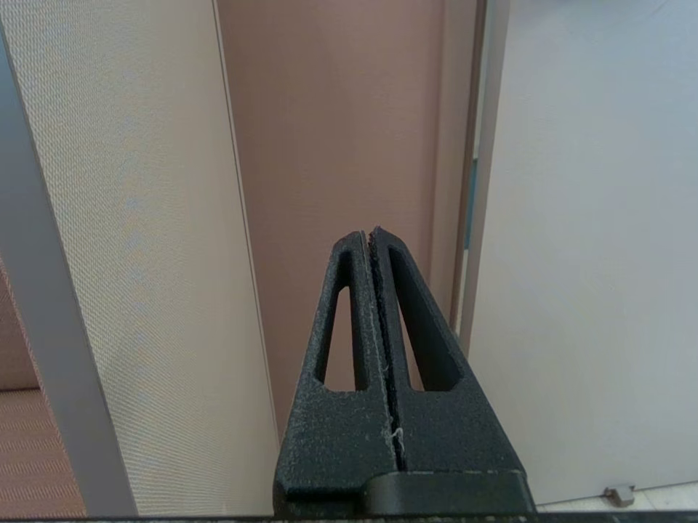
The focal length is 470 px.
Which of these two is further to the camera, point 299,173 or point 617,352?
point 617,352

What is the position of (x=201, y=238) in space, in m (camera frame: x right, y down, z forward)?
(-0.096, -0.015, 0.302)

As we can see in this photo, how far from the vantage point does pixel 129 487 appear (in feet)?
0.57

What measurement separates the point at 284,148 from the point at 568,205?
342mm

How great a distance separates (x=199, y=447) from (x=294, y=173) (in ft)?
1.21

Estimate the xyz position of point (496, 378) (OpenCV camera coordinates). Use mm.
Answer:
(212, 169, 690)

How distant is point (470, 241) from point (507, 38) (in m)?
0.23

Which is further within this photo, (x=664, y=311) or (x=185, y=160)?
(x=664, y=311)

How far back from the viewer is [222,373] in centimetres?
33.9

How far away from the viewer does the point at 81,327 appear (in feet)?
0.48

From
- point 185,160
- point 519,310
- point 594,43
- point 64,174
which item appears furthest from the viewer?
point 519,310

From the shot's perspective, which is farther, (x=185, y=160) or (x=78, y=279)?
(x=185, y=160)

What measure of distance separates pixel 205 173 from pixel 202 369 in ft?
0.45

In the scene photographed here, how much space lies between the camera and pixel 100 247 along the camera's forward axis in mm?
162

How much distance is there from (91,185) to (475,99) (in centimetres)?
46.5

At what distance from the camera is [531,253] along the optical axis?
59.8 cm

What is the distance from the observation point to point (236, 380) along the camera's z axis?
0.40 m

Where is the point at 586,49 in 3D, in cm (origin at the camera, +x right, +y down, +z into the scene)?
(24.1, -21.6, 49.3)

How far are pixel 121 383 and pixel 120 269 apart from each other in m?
0.04

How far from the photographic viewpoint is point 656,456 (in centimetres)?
82.3

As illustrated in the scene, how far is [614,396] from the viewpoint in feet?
2.42

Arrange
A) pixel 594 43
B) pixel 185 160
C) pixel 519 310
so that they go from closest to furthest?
pixel 185 160 < pixel 594 43 < pixel 519 310

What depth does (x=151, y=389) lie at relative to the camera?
0.657 ft
